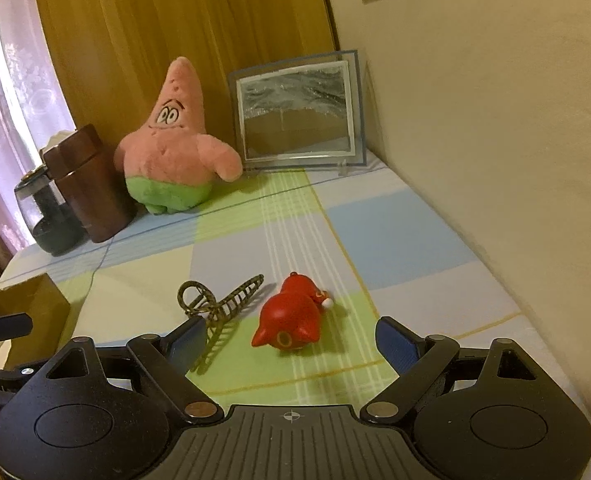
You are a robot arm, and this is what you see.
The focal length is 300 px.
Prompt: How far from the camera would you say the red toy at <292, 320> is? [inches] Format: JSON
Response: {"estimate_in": 8.4}

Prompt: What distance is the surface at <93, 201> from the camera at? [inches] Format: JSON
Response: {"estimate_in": 17.4}

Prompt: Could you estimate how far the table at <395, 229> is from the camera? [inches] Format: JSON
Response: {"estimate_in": 12.7}

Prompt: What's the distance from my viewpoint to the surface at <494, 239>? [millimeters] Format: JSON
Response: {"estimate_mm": 236}

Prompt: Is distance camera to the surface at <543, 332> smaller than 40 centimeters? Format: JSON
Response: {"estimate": true}

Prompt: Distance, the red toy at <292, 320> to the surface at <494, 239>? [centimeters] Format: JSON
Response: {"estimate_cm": 19.0}

